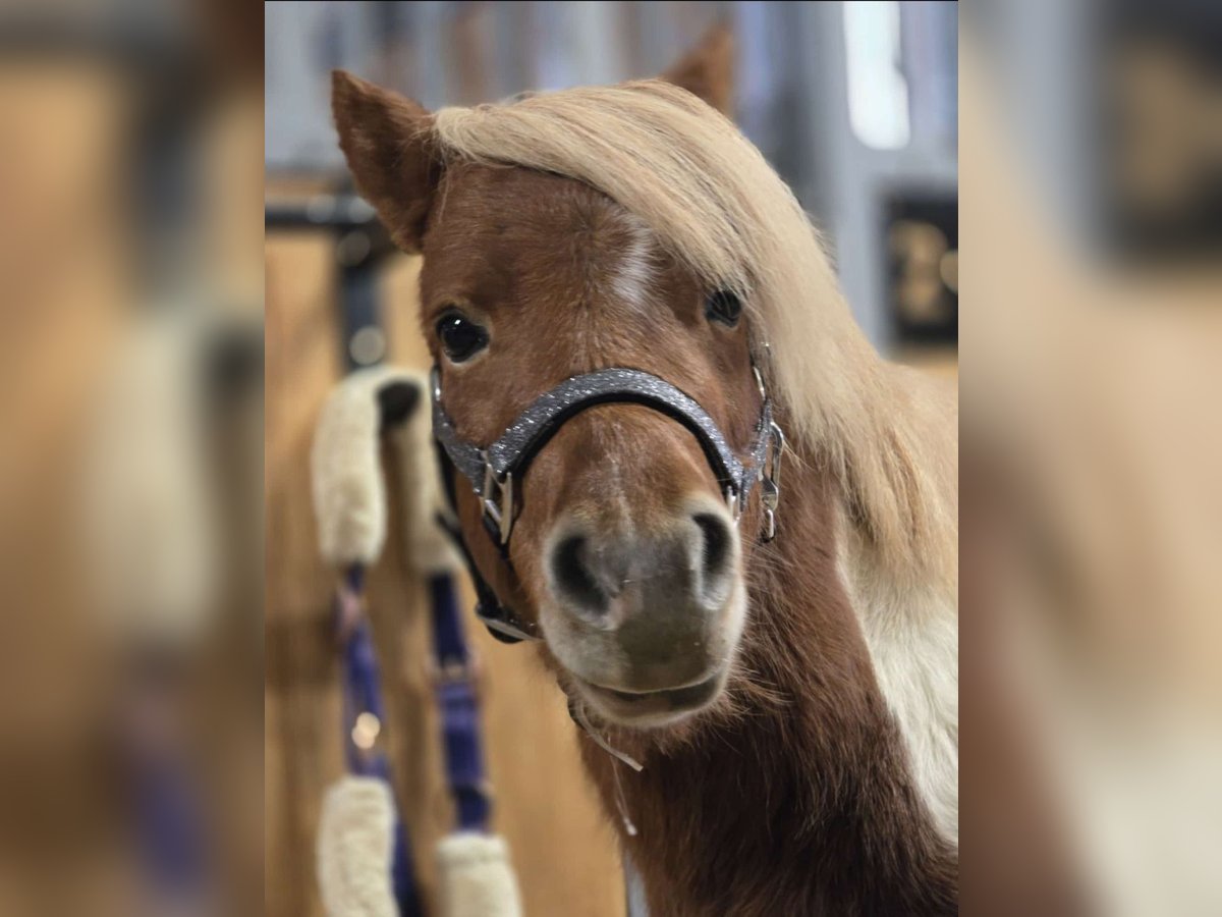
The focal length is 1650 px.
<question>am i right that the spot at pixel [599, 485] is further from camera than the spot at pixel [956, 542]
Answer yes or no.</question>
<answer>No</answer>
<question>Guess how far the metal ring on halter at [497, 505] is from the lens. In cm, please. Roughly is fine.</question>
<answer>Around 99 cm</answer>
<question>Estimate the camera's range to the spot at pixel [373, 660]. In cm, please. Roughly is fine.</question>
<answer>Around 113 cm</answer>
